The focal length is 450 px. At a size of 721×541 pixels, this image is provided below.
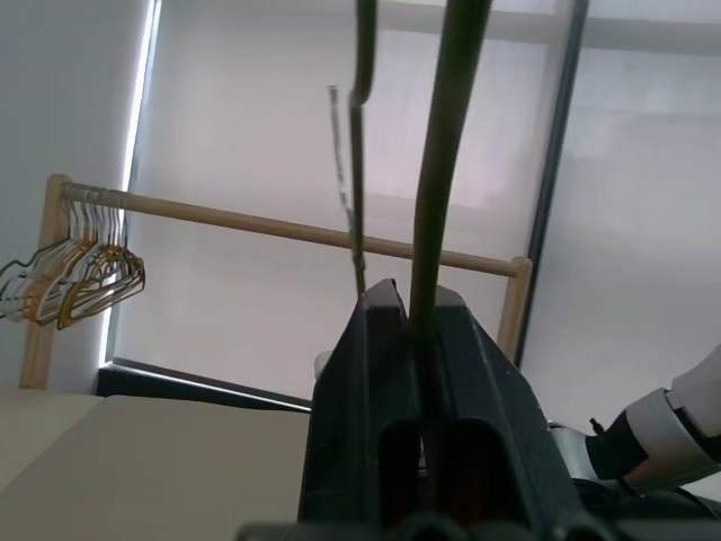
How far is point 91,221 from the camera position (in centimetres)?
75.9

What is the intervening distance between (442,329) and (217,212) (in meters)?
0.779

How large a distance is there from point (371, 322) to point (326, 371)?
0.035 feet

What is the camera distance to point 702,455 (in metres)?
0.327

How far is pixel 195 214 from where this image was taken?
0.772m

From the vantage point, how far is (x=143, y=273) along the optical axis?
891 mm

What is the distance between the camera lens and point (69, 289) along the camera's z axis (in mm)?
665

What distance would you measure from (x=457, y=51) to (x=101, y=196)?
0.833 metres

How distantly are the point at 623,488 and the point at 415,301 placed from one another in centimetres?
40.3

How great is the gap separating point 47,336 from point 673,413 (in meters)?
0.886

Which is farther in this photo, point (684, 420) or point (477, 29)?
point (684, 420)

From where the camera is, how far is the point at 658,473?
34.9 centimetres

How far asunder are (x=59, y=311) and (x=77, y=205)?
0.206m

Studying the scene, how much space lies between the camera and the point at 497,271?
0.827 meters

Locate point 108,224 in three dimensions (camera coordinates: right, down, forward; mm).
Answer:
(-437, -79, 765)

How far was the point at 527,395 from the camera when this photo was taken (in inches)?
2.68

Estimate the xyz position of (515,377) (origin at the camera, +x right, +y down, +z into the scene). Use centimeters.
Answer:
(2.4, 1.6, 6.9)

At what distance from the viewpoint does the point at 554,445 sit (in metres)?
0.066

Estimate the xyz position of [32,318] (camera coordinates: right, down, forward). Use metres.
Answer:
(-0.464, 0.068, 0.620)
